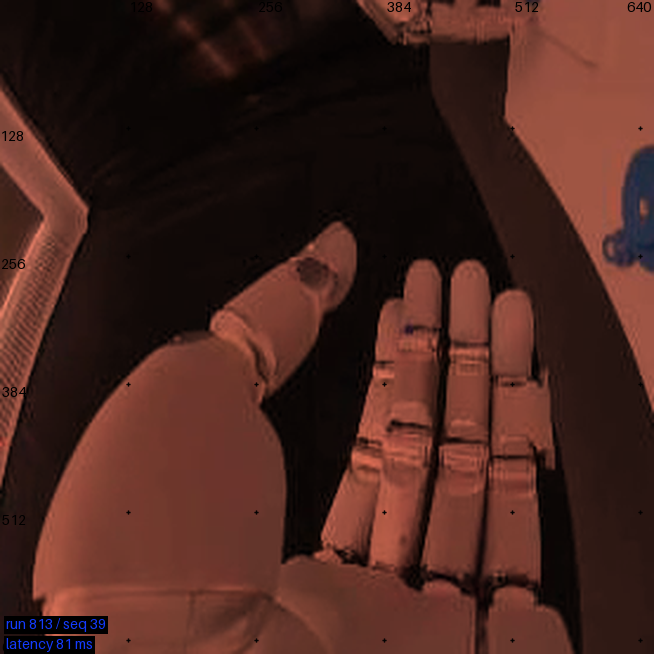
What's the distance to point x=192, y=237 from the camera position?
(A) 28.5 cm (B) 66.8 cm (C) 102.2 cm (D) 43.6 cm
(C)
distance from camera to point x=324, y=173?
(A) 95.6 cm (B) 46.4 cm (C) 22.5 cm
(A)
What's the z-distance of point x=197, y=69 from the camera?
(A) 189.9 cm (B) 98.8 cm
(B)
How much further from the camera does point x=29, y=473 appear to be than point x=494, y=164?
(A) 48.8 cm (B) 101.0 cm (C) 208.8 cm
(A)
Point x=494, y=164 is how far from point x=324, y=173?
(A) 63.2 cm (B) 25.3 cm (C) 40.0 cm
(A)
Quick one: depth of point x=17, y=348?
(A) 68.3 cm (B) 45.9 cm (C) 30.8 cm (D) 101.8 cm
(D)
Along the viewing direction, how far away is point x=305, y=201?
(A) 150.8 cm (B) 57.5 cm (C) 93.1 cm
(C)
